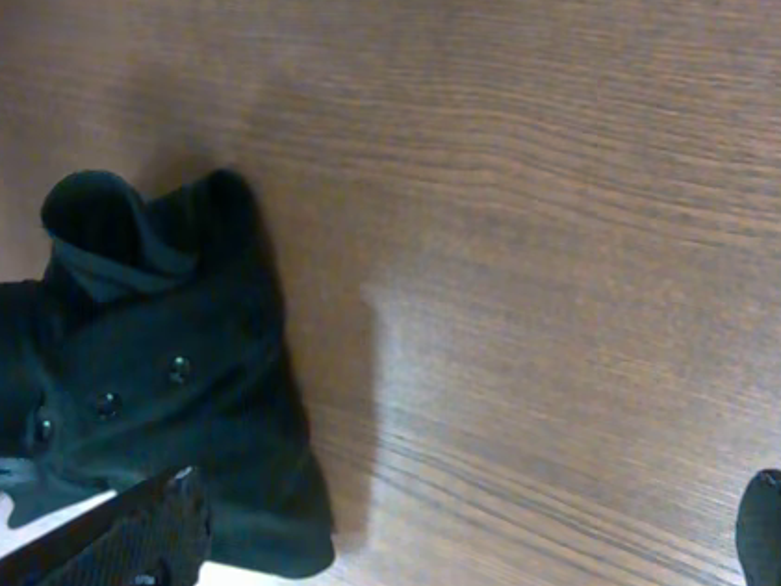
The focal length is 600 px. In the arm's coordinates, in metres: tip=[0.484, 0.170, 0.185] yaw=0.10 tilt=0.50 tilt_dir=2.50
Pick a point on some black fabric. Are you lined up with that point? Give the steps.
Black fabric: at (104, 369)
Where the gripper would land: (635, 319)
Gap right in the picture ≈ -0.237 m
Gap up in the picture ≈ -0.028 m
Picture right, in the arm's axes = (cos(yaw), sin(yaw)) = (cos(0.10), sin(0.10)) = (0.995, 0.100)
Picture up, in the arm's axes = (-sin(yaw), cos(yaw)) = (-0.100, 0.995)
Move = gap right · picture right + gap up · picture up = -0.237 · (0.995, 0.100) + (-0.028) · (-0.100, 0.995) = (-0.233, -0.052) m
Goal = tip + move = (0.484, 0.170) + (-0.233, -0.052) = (0.251, 0.118) m
Distance to move = √((-0.233)² + (-0.052)²) = 0.239 m
Lined up (within 0.02 m)? 0.239 ≥ 0.02, so no
